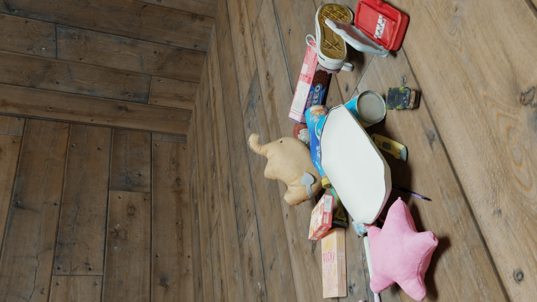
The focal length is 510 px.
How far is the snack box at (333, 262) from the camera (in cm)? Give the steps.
Opposite edges: (333, 228), (335, 297)
Real span parallel to the image plane: about 16.1 cm
Span in pixels = sqrt((335 - 333)^2 + (297 - 228)^2) = 69 px
Depth = focal length * real span / span in pixels = 510 * 16.1 / 69 = 119.0 cm
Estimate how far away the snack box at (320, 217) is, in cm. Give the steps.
Opposite edges: (325, 194), (318, 240)
Real span parallel to the image plane: about 11.0 cm
Span in pixels = sqrt((325 - 318)^2 + (240 - 194)^2) = 47 px
Depth = focal length * real span / span in pixels = 510 * 11.0 / 47 = 119.4 cm
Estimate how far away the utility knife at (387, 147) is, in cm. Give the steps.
Opposite edges: (371, 137), (408, 154)
Real span parallel to the image plane: about 8.2 cm
Span in pixels = sqrt((408 - 371)^2 + (154 - 137)^2) = 41 px
Depth = focal length * real span / span in pixels = 510 * 8.2 / 41 = 102.0 cm
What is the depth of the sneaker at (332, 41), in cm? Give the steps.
Opposite edges: (329, 3), (329, 72)
Real span parallel to the image plane: about 16.0 cm
Span in pixels = 72 - 3 = 69 px
Depth = focal length * real span / span in pixels = 510 * 16.0 / 69 = 118.3 cm
